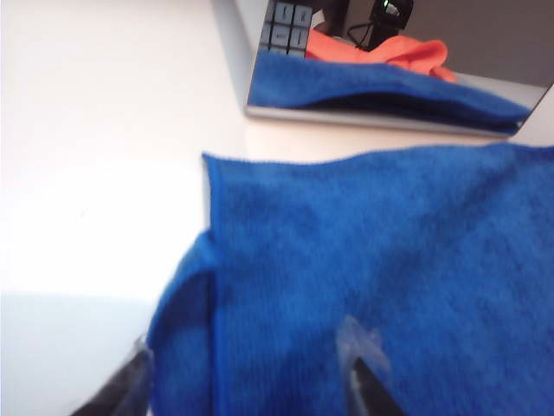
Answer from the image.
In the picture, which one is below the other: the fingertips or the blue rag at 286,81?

The fingertips

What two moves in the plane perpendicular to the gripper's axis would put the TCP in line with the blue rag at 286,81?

Right by 9 millimeters, up by 39 millimeters

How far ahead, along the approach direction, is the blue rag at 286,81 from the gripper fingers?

About 140 millimeters

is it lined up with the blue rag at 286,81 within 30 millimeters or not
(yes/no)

No

